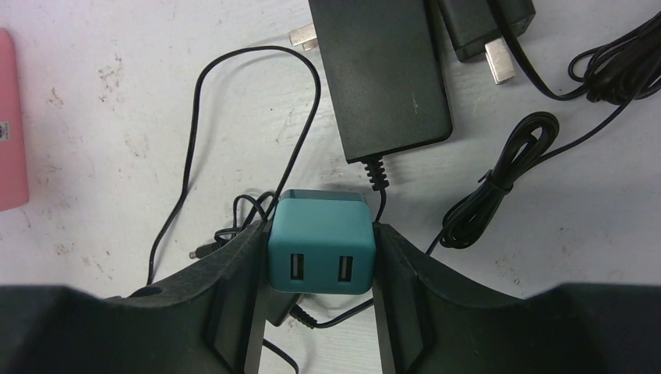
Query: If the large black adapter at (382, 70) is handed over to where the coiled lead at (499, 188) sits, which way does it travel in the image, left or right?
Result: right
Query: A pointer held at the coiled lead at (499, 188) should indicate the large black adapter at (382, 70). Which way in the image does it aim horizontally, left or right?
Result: left
